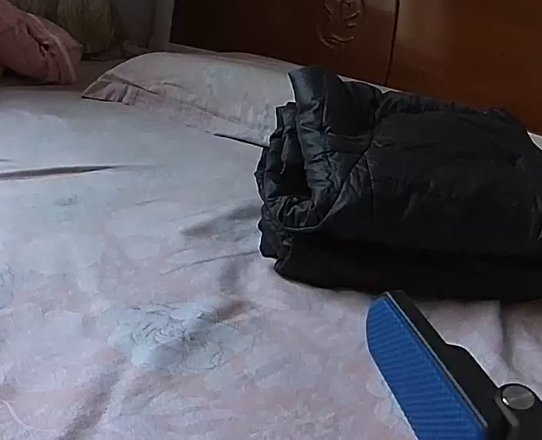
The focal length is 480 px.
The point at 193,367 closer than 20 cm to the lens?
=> no
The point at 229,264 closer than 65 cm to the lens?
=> yes
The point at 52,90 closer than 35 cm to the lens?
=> no
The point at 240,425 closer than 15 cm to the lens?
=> no
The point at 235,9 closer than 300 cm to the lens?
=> yes
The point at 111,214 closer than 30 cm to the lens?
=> no
